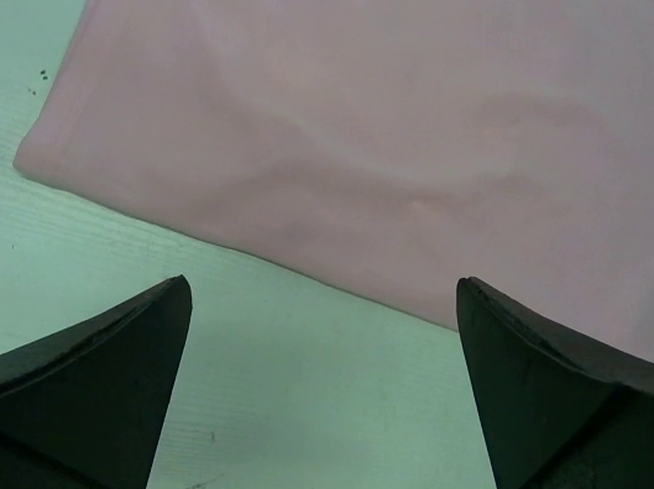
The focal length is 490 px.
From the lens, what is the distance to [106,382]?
0.322 ft

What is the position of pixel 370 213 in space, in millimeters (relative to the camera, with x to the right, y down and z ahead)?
(28, -21, 314)

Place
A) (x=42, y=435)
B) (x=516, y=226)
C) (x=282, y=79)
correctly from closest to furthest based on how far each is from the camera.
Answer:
(x=42, y=435), (x=282, y=79), (x=516, y=226)

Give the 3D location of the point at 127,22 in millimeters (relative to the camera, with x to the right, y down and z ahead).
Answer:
(-109, -122, 265)

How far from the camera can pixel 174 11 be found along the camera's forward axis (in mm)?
274

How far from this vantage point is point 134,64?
265 mm

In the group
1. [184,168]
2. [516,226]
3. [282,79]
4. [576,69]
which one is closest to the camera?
[184,168]

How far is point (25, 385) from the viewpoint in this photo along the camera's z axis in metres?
0.074

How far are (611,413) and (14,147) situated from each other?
0.275 meters

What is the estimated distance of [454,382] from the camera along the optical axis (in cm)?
33.6

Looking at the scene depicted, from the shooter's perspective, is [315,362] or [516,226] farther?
[516,226]

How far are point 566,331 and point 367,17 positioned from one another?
27.9 cm

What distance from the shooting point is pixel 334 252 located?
0.305 m

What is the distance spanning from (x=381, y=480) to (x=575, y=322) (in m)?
0.195

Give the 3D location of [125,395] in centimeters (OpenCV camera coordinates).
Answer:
(-4.3, 3.3, 10.6)

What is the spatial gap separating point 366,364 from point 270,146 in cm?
15.0

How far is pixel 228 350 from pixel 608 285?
1.019ft

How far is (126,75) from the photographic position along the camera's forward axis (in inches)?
10.39

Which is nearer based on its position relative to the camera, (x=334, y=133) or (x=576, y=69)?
(x=334, y=133)

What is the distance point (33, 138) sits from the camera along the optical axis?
0.801 ft

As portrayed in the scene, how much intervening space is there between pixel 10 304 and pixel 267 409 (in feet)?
0.479

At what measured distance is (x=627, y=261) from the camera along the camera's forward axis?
1.318 ft

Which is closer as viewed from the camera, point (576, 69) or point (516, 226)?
point (516, 226)
